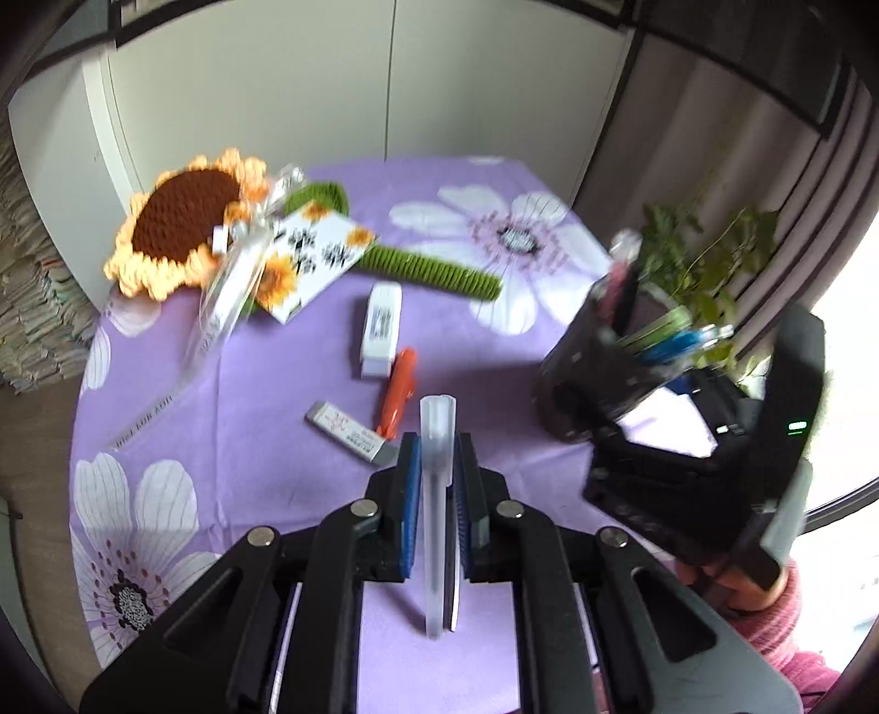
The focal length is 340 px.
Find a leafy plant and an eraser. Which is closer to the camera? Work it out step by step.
Leafy plant: at (697, 281), depth ≈ 50.4 cm
Eraser: at (385, 298), depth ≈ 24.8 cm
Comparison: 24.8 < 50.4
Answer: eraser
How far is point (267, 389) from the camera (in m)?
0.215
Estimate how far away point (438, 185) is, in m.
0.383
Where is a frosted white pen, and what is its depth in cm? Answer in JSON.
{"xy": [438, 410], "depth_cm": 11.3}
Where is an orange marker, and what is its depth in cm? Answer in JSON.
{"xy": [401, 388], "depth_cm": 21.8}
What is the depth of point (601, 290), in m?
0.163
